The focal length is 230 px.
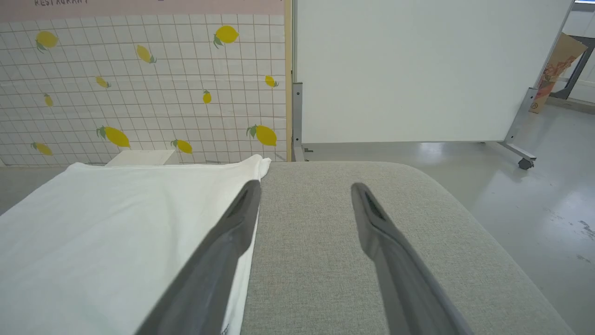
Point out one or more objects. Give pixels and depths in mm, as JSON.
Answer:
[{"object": "white partition", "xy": [418, 69], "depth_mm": 967}, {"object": "box", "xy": [141, 157], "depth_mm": 884}]

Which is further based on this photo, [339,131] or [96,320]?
[339,131]

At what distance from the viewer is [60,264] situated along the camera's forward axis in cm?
23.7

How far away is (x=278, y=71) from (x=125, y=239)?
0.689 meters

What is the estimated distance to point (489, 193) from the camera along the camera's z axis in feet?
3.077

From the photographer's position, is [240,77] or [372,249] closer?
[372,249]

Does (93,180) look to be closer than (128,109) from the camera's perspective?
Yes

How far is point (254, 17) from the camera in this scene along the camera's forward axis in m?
0.710

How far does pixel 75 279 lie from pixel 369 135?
110.5 cm

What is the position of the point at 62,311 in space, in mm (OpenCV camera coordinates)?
(-217, 133, 198)

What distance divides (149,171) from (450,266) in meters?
0.473

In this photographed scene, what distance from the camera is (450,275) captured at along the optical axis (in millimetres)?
249

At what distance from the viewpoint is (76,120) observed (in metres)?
0.854

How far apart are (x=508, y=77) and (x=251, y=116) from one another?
115.1 cm

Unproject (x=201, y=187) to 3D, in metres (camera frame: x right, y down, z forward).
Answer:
(-0.152, 0.032, 0.362)

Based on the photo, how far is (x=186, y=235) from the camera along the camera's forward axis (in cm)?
27.3

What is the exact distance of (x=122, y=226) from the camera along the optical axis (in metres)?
0.285

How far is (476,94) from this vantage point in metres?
1.036
